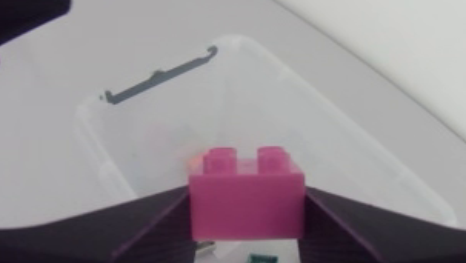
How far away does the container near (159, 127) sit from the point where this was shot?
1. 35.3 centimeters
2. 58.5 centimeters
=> 1
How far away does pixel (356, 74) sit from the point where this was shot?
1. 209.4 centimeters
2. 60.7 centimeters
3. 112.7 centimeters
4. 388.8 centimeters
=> 2
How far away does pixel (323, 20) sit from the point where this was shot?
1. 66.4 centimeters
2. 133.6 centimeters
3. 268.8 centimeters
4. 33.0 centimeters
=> 1
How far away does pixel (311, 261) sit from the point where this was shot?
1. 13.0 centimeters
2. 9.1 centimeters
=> 2
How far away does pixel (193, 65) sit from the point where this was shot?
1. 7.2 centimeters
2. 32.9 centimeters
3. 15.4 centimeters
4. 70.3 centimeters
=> 2
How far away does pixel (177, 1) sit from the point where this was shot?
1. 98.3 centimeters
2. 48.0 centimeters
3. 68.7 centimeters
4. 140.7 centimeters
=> 3
